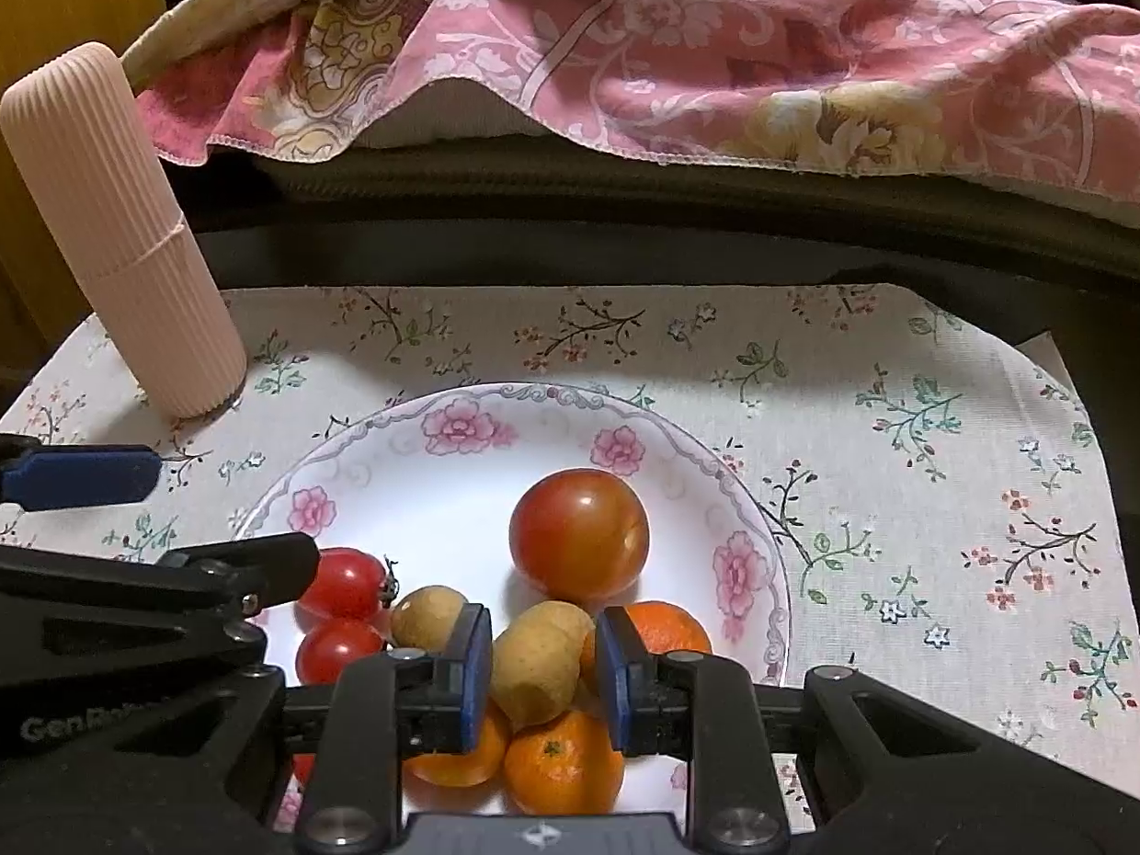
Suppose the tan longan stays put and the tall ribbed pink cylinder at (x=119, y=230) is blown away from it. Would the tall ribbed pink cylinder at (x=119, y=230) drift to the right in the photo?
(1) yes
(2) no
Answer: 2
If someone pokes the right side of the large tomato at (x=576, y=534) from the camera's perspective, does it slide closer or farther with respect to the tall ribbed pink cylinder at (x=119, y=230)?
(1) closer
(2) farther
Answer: 1
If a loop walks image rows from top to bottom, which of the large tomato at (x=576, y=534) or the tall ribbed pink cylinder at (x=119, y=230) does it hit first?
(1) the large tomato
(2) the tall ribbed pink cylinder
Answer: 2
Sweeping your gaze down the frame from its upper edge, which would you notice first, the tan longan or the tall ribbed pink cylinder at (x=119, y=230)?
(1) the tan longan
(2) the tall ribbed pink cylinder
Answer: 2
